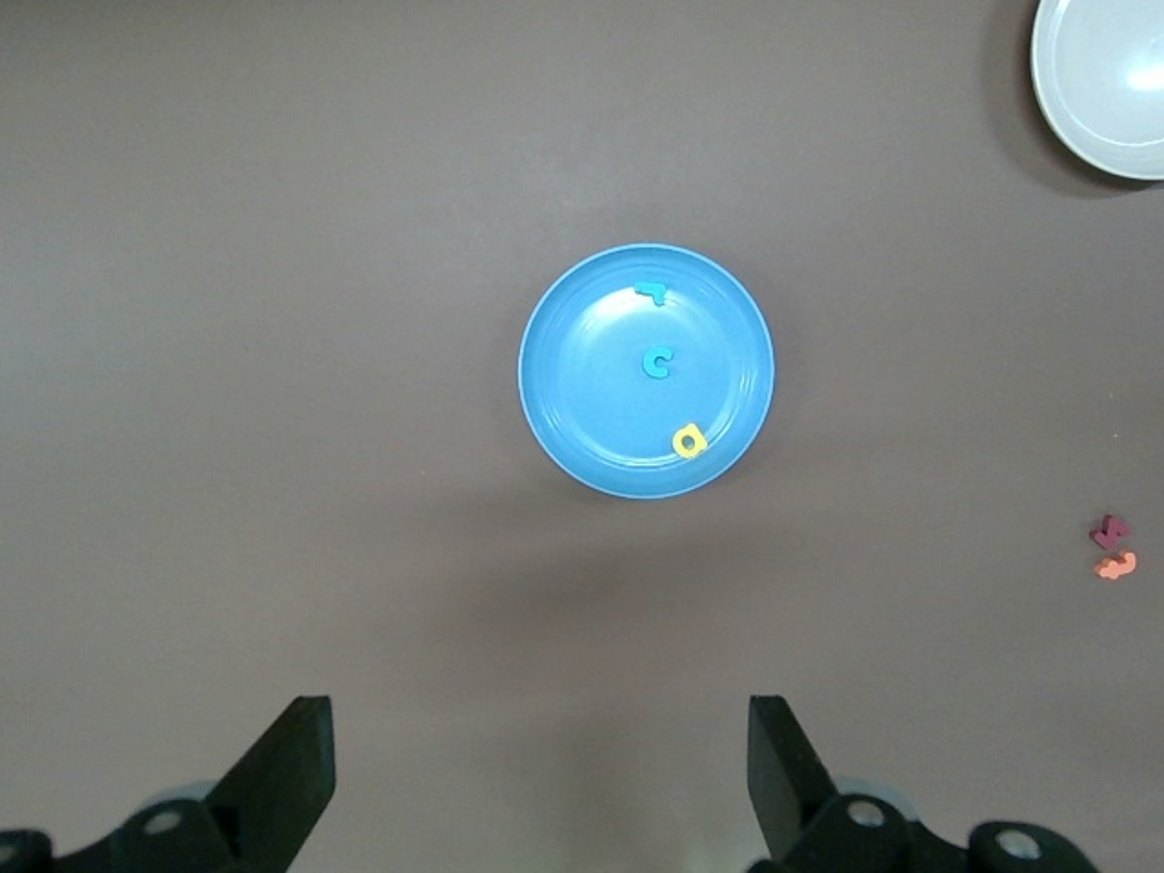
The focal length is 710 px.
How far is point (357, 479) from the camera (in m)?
0.589
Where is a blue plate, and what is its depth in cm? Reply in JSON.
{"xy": [648, 362], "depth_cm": 56.1}
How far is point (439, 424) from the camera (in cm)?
58.0
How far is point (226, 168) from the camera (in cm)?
54.7
